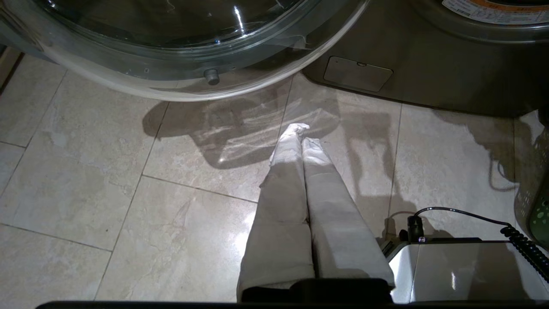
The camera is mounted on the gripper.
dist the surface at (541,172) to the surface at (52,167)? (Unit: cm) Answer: Roughly 138.5 cm.
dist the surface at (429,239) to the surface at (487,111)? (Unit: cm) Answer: Roughly 53.2 cm.
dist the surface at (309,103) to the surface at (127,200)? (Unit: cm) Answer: Roughly 58.3 cm.
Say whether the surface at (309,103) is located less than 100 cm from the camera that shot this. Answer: Yes.
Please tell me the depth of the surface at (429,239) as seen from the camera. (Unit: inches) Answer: Roughly 20.2 in.
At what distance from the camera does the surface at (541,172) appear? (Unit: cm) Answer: Roughly 78.4 cm.
